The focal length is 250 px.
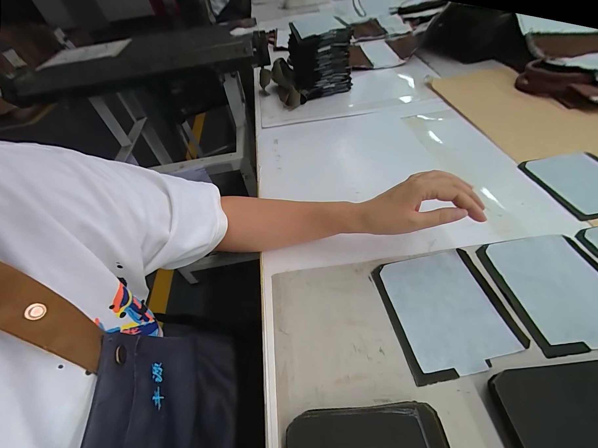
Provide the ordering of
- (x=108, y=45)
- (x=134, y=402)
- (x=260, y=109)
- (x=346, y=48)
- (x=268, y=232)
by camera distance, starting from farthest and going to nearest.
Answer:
1. (x=108, y=45)
2. (x=260, y=109)
3. (x=346, y=48)
4. (x=268, y=232)
5. (x=134, y=402)

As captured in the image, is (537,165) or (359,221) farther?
(537,165)

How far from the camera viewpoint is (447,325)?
0.927ft

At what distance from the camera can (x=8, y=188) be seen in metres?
0.166

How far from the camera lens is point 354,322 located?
0.962 feet

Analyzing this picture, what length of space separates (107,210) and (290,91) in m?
0.530

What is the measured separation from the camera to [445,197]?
0.954 ft

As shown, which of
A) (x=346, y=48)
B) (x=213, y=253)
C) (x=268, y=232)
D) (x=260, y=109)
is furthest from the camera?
(x=213, y=253)

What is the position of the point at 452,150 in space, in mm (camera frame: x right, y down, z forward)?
(298, -142, 490)

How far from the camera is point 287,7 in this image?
3.570 feet

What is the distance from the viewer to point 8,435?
0.487ft

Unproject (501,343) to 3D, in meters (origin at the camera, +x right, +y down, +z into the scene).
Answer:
(0.212, 0.125, 0.265)

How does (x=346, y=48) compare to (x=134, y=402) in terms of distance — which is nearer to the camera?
(x=134, y=402)

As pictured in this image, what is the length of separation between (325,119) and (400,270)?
403 millimetres

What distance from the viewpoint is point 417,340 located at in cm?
27.7

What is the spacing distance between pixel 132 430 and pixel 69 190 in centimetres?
19.3

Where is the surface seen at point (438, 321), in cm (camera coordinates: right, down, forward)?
(15.8, 11.0, 28.6)

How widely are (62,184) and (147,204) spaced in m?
0.069

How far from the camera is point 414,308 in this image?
11.72 inches

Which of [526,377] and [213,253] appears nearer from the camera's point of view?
[526,377]

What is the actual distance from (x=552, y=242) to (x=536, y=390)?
207 mm

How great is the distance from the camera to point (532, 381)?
22.9 cm

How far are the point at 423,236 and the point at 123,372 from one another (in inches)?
14.40
